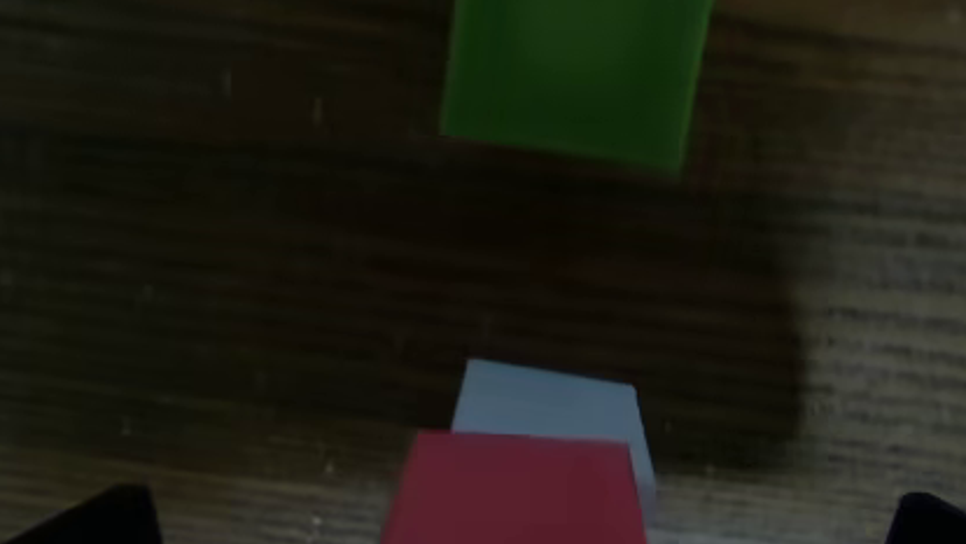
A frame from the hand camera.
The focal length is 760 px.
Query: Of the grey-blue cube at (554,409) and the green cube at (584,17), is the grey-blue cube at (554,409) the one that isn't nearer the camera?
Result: yes
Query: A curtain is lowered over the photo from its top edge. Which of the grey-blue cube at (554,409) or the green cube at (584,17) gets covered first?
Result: the green cube
